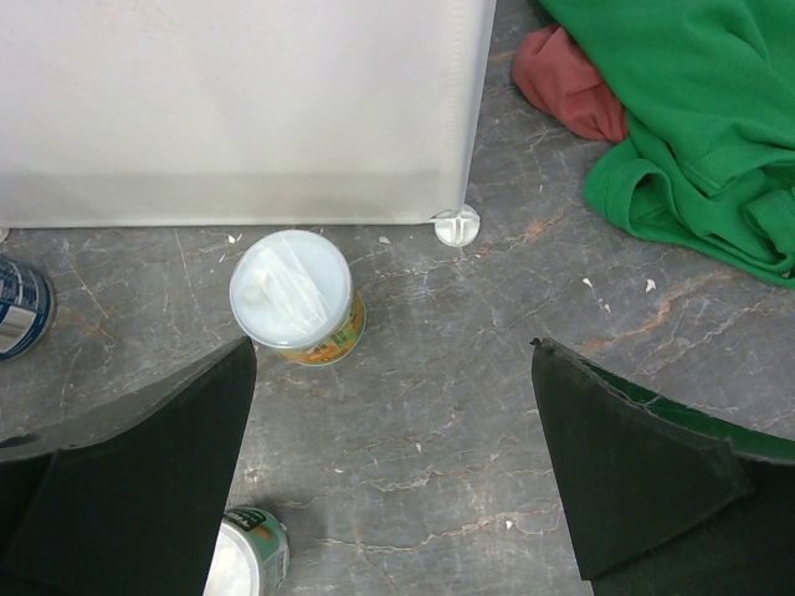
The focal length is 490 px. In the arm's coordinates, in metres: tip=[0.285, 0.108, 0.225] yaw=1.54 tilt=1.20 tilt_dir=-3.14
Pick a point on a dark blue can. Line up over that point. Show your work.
Dark blue can: at (26, 291)
Where the gripper would land: (415, 413)
Gap right in the picture ≈ -0.293 m
Gap up in the picture ≈ 0.088 m
Picture right, in the arm's axes = (cos(yaw), sin(yaw)) = (cos(1.54), sin(1.54)) = (0.031, 1.000)
Picture up, in the arm's axes = (-sin(yaw), cos(yaw)) = (-1.000, 0.031)
Move = gap right · picture right + gap up · picture up = -0.293 · (0.031, 1.000) + 0.088 · (-1.000, 0.031) = (-0.097, -0.290) m
Target = tip + move = (0.285, 0.108) + (-0.097, -0.290) = (0.188, -0.182) m
Length of the move = √((-0.097)² + (-0.290)²) = 0.306 m
Lined up before moving (within 0.02 m)? 0.306 ≥ 0.02, so no
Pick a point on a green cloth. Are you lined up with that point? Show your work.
Green cloth: at (699, 179)
Where the gripper would land: (415, 413)
Gap right in the picture ≈ 0.201 m
Gap up in the picture ≈ 0.152 m
Picture right, in the arm's axes = (cos(yaw), sin(yaw)) = (cos(1.54), sin(1.54)) = (0.031, 1.000)
Picture up, in the arm's axes = (-sin(yaw), cos(yaw)) = (-1.000, 0.031)
Move = gap right · picture right + gap up · picture up = 0.201 · (0.031, 1.000) + 0.152 · (-1.000, 0.031) = (-0.146, 0.206) m
Target = tip + move = (0.285, 0.108) + (-0.146, 0.206) = (0.139, 0.314) m
Length of the move = √((-0.146)² + 0.206²) = 0.252 m
Lined up (within 0.02 m)? 0.252 ≥ 0.02, so no
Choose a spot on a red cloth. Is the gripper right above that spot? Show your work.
Red cloth: at (553, 73)
Where the gripper would land: (415, 413)
Gap right in the picture ≈ 0.113 m
Gap up in the picture ≈ 0.255 m
Picture right, in the arm's axes = (cos(yaw), sin(yaw)) = (cos(1.54), sin(1.54)) = (0.031, 1.000)
Picture up, in the arm's axes = (-sin(yaw), cos(yaw)) = (-1.000, 0.031)
Move = gap right · picture right + gap up · picture up = 0.113 · (0.031, 1.000) + 0.255 · (-1.000, 0.031) = (-0.251, 0.121) m
Target = tip + move = (0.285, 0.108) + (-0.251, 0.121) = (0.034, 0.229) m
Length of the move = √((-0.251)² + 0.121²) = 0.279 m
Lined up (within 0.02 m)? 0.279 ≥ 0.02, so no
